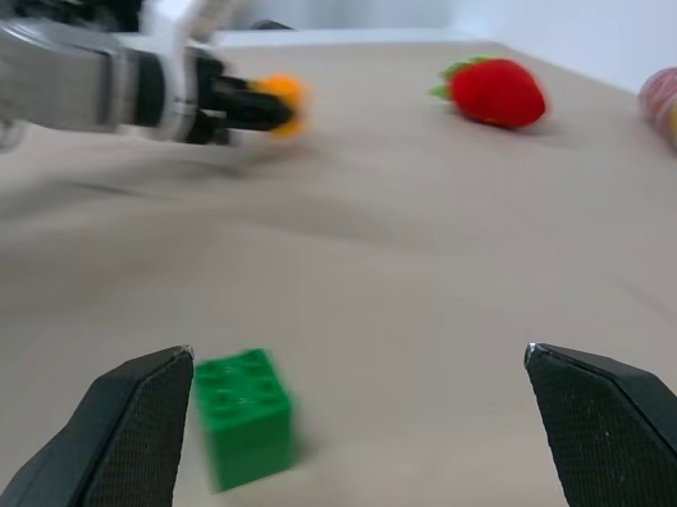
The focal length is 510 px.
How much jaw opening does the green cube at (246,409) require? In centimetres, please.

Around 3.1cm, I'd say.

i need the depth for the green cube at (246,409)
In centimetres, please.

That's 17.3cm.

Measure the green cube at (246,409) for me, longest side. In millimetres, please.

around 47mm

